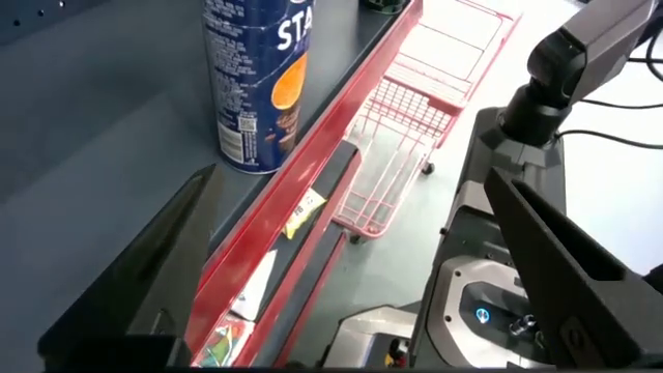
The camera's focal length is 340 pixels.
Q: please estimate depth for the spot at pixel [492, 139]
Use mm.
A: 544 millimetres
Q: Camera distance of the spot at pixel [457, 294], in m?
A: 0.390 metres
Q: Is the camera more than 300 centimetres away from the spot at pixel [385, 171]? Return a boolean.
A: false
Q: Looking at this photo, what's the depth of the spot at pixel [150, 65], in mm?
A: 340 millimetres
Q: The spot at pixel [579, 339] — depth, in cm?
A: 7.9 centimetres
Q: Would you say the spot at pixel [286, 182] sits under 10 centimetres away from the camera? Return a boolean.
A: false
